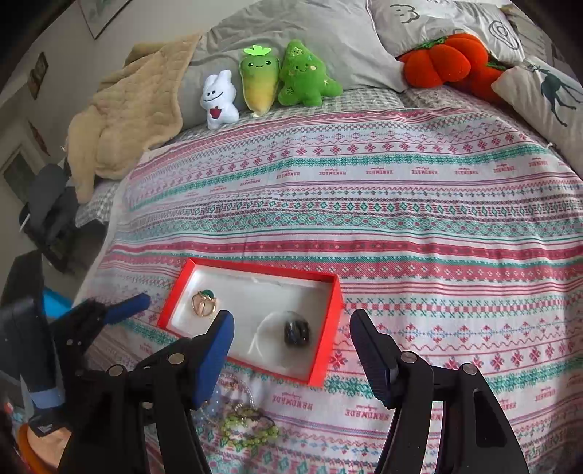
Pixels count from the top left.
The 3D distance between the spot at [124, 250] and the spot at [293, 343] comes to 45.9 cm.
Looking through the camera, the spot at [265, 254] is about 29.6 cm away.
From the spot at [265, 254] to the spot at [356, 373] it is 18.4 cm.
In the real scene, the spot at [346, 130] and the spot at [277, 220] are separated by 22.7 cm, point to point.
